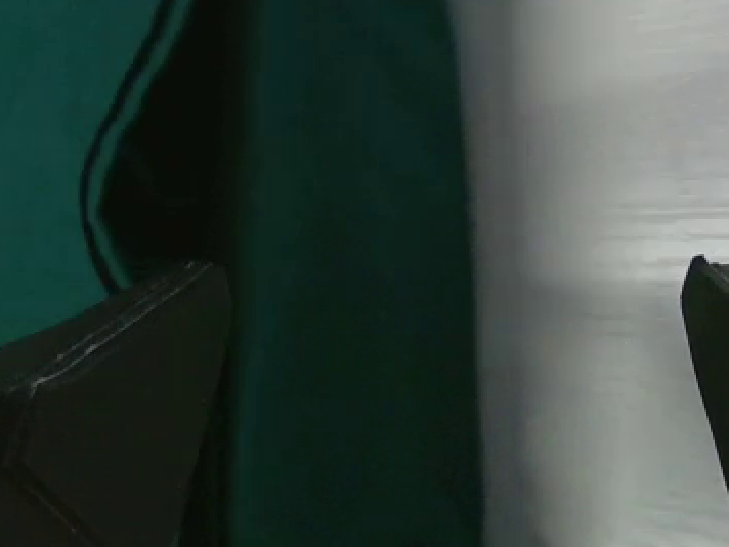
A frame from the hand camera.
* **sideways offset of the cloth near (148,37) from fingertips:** Left: 6.5 cm
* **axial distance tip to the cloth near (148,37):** 5.3 cm
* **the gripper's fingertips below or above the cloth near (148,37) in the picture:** Below
